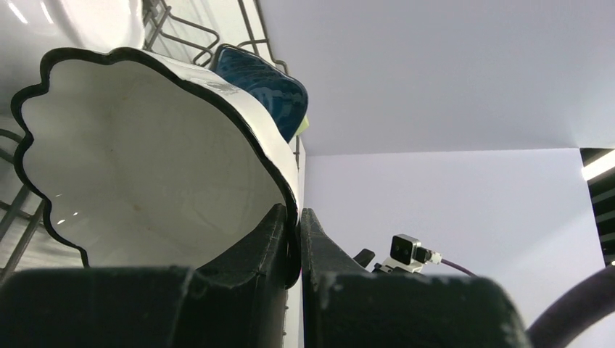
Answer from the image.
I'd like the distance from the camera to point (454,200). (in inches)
That's 41.1 inches.
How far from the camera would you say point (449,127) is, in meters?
The depth is 0.977 meters.
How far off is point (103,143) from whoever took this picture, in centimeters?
Its depth is about 16.9 centimeters.
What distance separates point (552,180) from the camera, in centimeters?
That's 101.4 centimeters.
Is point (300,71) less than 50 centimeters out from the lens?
no
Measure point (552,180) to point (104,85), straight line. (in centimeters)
My estimate is 125.3 centimeters.
